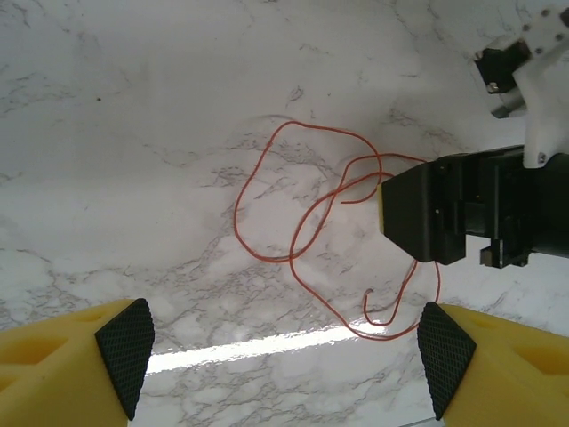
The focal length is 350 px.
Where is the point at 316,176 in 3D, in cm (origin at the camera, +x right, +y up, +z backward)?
(2.5, 2.8, -26.7)

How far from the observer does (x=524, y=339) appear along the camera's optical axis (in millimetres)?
72

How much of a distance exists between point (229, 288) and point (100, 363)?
0.176 m

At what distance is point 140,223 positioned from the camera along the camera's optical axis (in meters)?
0.230

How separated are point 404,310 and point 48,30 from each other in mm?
326

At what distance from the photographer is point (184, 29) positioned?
238mm

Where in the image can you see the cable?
(302, 222)

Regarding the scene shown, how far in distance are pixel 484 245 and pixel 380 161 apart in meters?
0.130

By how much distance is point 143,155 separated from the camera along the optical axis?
0.231m

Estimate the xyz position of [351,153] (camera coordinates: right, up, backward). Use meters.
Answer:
(0.055, 0.047, -0.276)

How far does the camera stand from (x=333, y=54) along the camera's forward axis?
0.271 meters

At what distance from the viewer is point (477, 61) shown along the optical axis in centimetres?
19.6

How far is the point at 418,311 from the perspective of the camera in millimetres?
294

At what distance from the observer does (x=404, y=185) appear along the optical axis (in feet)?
0.688

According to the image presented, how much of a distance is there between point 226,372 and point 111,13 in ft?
0.837

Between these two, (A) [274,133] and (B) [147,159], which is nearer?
(B) [147,159]

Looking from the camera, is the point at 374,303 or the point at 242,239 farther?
the point at 374,303

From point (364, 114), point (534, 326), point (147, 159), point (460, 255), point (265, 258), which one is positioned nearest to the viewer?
point (460, 255)
